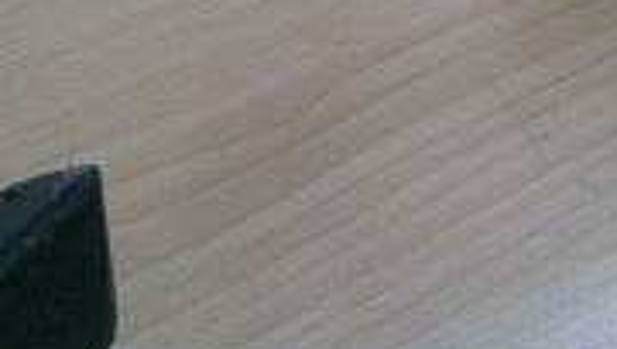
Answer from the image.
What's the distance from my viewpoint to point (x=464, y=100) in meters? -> 0.20 m
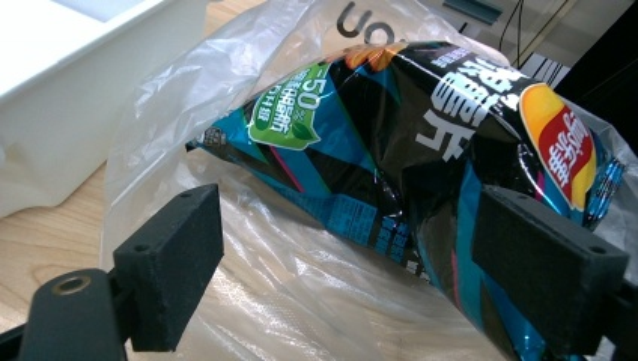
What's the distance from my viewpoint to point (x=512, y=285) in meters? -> 0.08 m
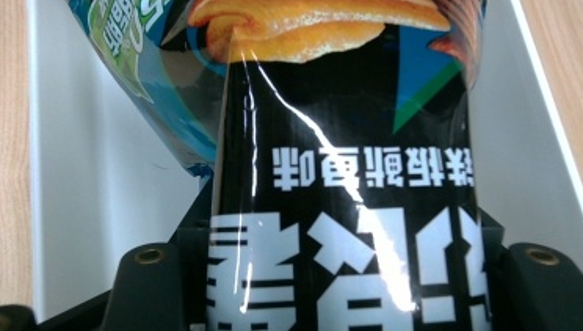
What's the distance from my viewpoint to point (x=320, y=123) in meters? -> 0.06 m
